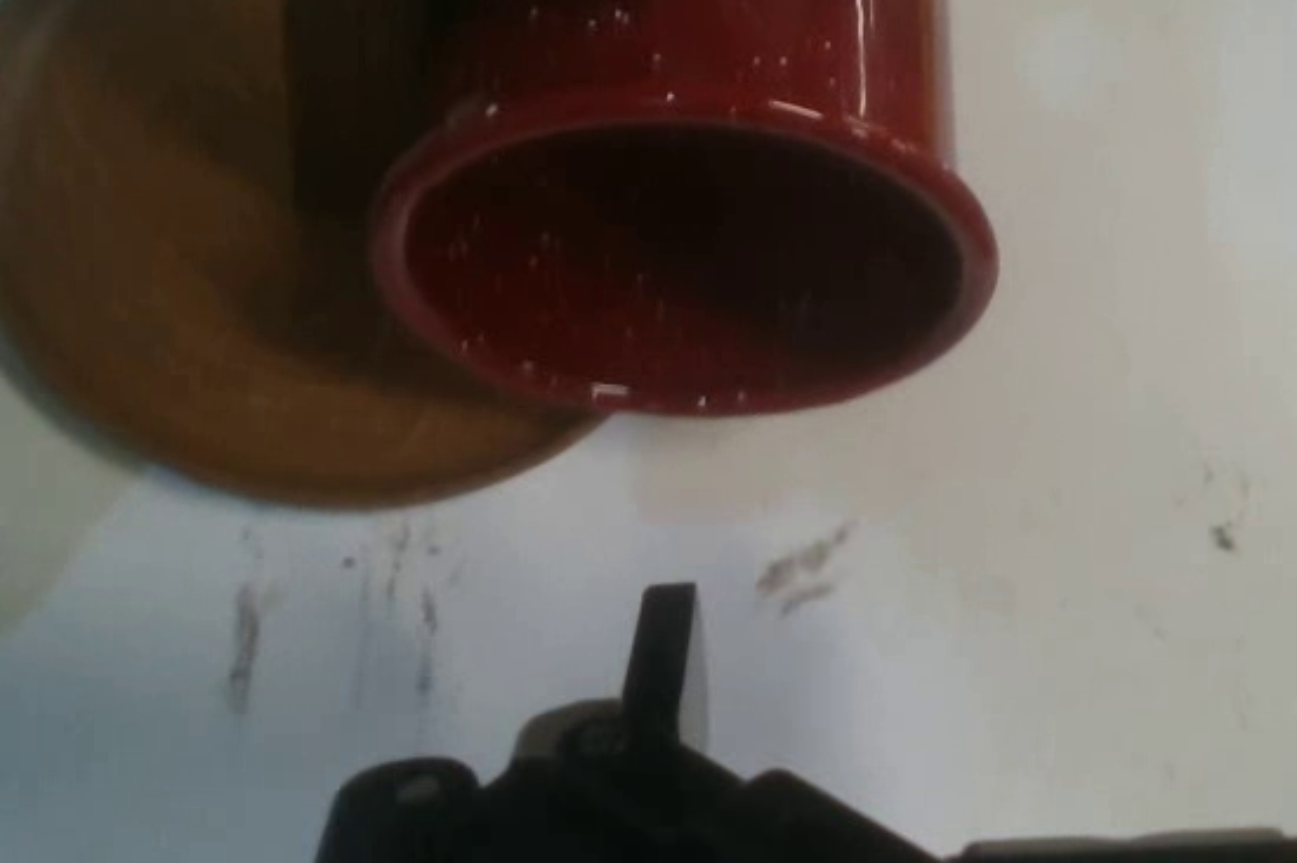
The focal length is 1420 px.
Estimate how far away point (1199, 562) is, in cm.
31.8
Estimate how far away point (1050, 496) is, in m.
0.314
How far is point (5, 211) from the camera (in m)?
0.263
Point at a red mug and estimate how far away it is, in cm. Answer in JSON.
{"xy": [677, 199], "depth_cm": 27.9}
